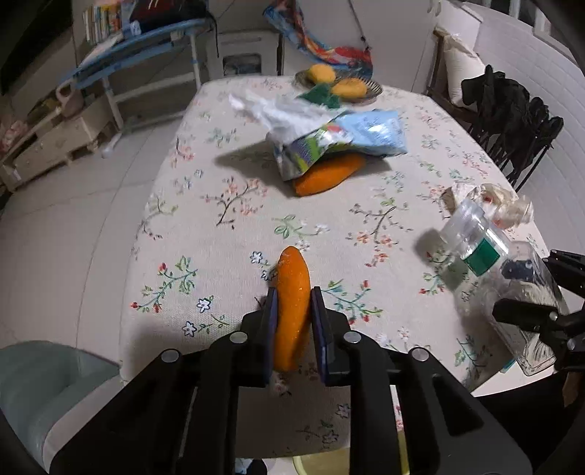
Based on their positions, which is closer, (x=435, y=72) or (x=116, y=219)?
(x=116, y=219)

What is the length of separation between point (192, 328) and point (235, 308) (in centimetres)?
3.0

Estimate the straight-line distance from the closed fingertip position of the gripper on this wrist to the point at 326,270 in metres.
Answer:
0.030

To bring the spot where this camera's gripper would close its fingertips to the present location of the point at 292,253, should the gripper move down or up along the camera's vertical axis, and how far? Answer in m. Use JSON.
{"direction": "up", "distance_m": 0.026}

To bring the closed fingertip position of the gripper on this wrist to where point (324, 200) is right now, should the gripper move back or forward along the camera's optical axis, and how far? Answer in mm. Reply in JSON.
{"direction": "forward", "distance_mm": 48}

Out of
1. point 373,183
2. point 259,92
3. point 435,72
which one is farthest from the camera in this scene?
point 435,72

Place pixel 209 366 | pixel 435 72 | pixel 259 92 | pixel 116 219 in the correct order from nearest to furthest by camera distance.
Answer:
pixel 209 366, pixel 259 92, pixel 116 219, pixel 435 72

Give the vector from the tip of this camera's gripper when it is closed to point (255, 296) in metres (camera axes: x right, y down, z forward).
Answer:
(-0.021, 0.001, 0.001)

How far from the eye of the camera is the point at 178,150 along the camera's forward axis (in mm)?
207

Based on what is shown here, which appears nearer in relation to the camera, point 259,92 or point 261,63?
point 259,92

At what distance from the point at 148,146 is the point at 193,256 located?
1.143m

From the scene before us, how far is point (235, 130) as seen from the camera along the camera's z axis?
0.231 metres

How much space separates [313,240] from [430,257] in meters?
0.096

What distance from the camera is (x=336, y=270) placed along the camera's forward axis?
0.144 m

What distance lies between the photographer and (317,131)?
0.471ft

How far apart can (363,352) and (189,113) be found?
0.327 metres

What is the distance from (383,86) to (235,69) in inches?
35.05

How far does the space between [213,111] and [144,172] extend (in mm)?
791

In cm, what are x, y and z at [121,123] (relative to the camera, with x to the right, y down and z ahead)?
(-106.5, -71.6, 98.1)

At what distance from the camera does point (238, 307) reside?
127 mm

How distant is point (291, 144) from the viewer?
5.75 inches

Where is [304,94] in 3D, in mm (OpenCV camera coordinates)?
(12, -132, 178)

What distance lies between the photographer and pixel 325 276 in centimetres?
14.2

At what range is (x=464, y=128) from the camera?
0.893m

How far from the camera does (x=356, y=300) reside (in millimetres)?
133

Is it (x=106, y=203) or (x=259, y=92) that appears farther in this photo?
(x=106, y=203)

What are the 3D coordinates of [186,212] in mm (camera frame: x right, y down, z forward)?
(-82, -19, 163)
